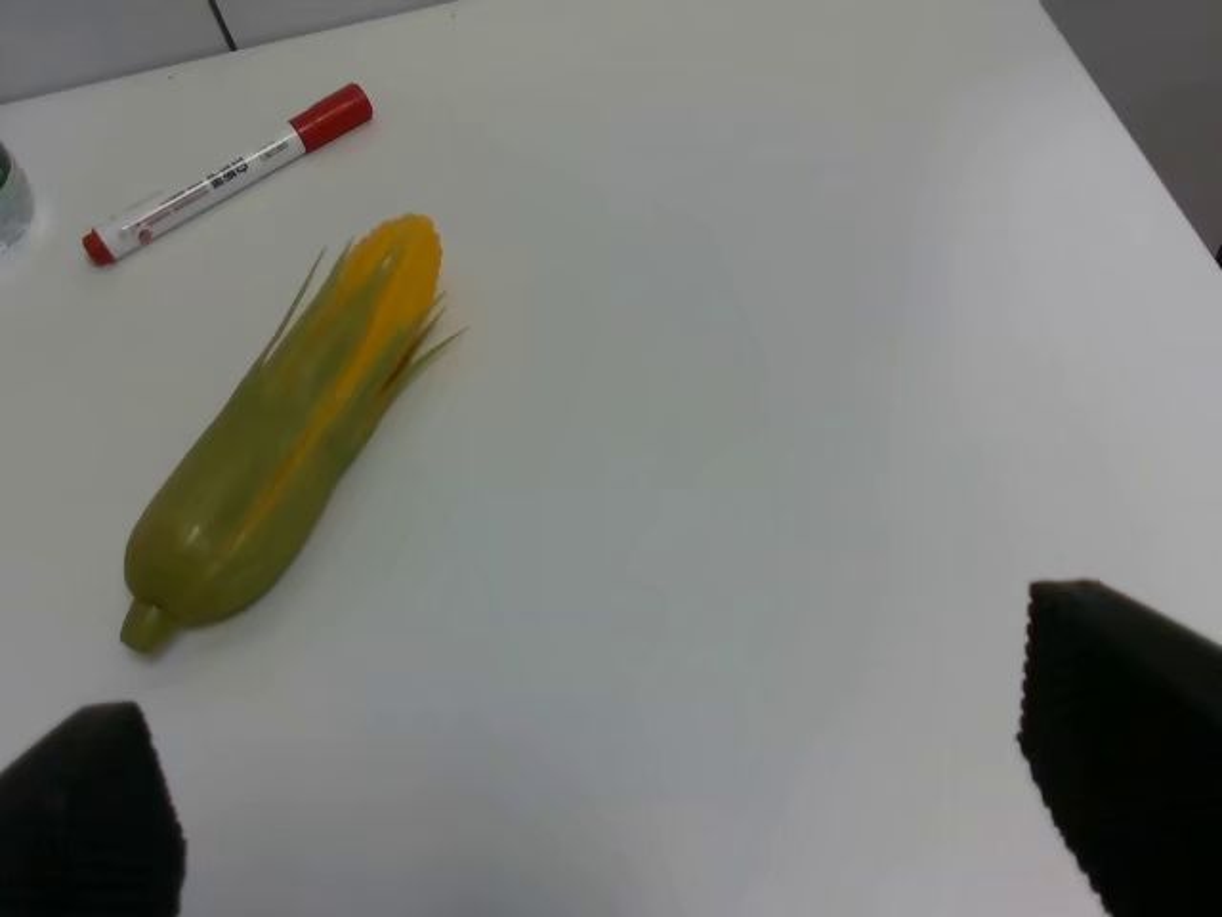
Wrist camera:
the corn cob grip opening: 5.0 cm.
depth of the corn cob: 43.0 cm.
